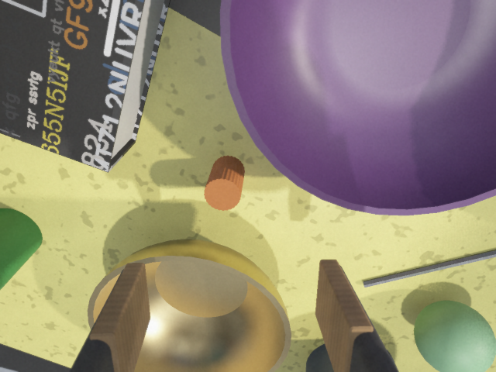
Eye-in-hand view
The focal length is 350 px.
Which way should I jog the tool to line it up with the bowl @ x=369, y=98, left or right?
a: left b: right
b

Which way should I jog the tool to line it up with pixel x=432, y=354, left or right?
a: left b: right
b

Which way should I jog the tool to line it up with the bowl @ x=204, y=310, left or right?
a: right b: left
b

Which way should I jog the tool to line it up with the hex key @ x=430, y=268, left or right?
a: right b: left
a

